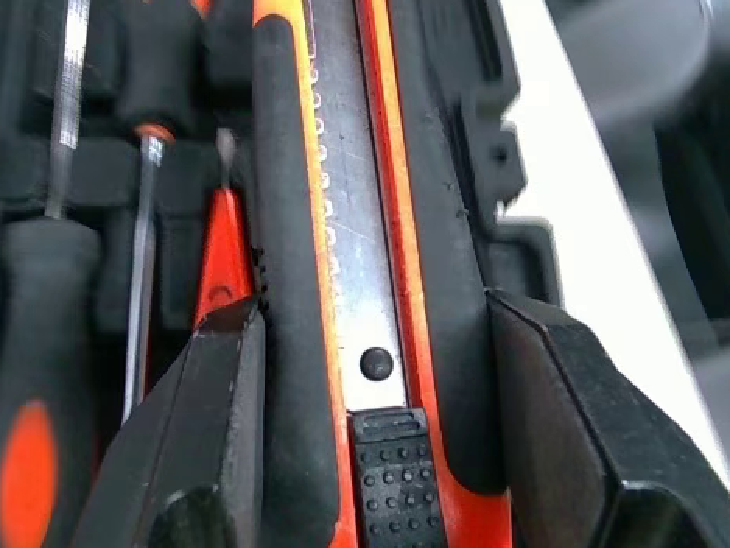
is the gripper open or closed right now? it's open, with a finger on either side of the knife.
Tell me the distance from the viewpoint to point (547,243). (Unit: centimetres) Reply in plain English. From the lens, point (547,243) is about 13.7 centimetres away.
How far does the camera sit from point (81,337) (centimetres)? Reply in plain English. From where the picture was taken, point (81,337) is about 13.0 centimetres away.
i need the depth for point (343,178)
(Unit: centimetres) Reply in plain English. Point (343,178) is at a depth of 12.1 centimetres.
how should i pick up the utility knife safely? by the handle, with the blade retracted
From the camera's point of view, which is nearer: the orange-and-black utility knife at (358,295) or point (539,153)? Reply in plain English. In this photo, of the orange-and-black utility knife at (358,295) and point (539,153), the one closer to the camera is the orange-and-black utility knife at (358,295).
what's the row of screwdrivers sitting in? a black molded tray
